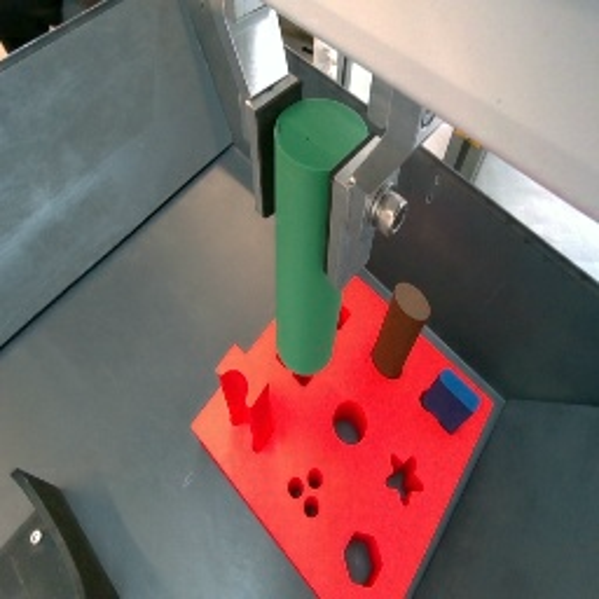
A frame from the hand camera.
depth of the surface at (40, 363): 452 mm.
more remote of the surface at (291, 281) and the surface at (342, 384): The surface at (342, 384).
distance from camera to the surface at (333, 434): 376 mm.
